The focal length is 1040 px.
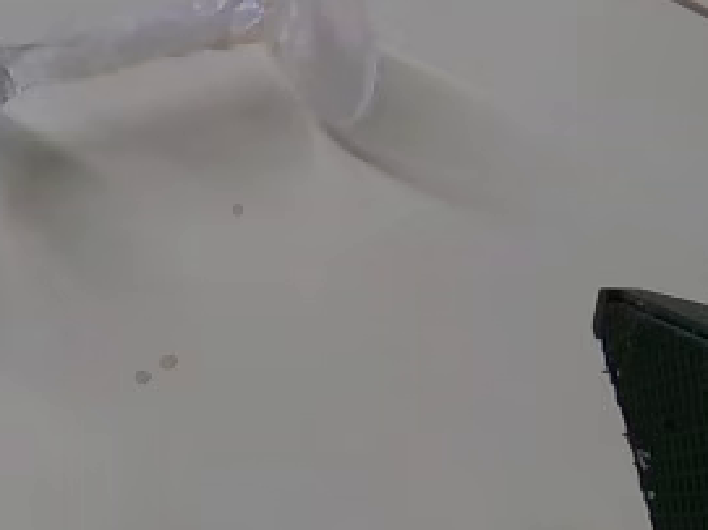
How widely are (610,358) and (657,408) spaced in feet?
0.037

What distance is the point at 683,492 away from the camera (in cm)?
9.2

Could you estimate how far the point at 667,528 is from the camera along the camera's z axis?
0.312ft

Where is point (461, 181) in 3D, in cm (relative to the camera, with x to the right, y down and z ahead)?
(2.4, -2.0, 24.6)

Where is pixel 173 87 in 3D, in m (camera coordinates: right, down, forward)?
(-0.045, -0.045, 0.255)

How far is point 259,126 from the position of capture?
25.1cm

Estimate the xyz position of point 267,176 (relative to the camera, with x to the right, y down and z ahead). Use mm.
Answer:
(-20, -21, 243)

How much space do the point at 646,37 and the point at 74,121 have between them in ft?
0.476

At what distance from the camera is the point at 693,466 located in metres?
0.091

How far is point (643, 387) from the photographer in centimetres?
10.0

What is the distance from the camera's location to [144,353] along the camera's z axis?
21.1 cm

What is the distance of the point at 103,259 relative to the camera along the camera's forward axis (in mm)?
224

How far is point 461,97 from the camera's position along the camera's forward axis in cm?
26.0

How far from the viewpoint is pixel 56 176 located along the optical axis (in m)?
0.235
